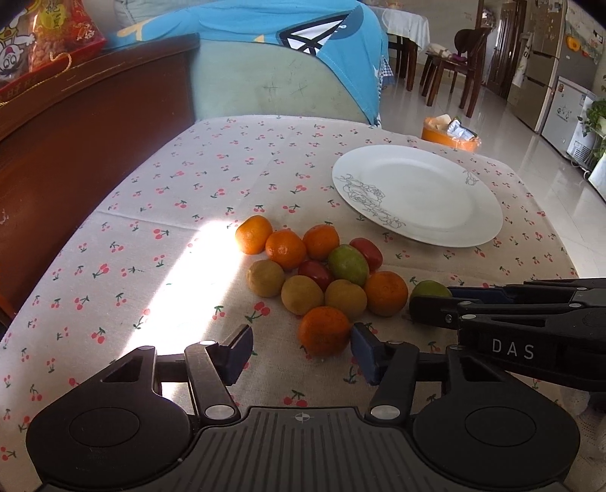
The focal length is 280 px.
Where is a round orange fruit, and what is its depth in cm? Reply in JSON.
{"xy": [285, 248], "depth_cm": 20.6}
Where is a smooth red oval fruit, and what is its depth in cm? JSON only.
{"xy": [371, 253], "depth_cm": 21.7}
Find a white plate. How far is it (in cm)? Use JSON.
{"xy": [409, 190], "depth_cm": 30.3}
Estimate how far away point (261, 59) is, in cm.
36.5
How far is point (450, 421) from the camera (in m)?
0.052
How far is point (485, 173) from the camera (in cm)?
36.3
